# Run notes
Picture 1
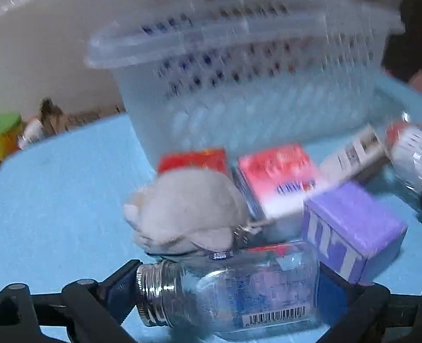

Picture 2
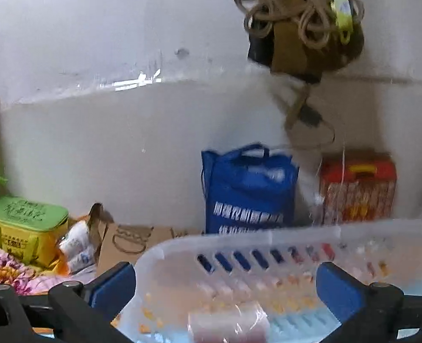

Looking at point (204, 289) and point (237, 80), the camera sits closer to point (204, 289).
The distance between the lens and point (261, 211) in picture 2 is 81.3 centimetres.
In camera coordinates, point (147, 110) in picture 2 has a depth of 88.2 centimetres.
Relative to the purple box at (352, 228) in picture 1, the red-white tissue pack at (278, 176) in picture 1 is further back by 6.0 centimetres.
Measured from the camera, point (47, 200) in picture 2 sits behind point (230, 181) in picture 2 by 12.8 centimetres.
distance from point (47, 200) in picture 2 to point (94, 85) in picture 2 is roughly 41.1 centimetres
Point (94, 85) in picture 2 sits 85.1 centimetres from the camera.
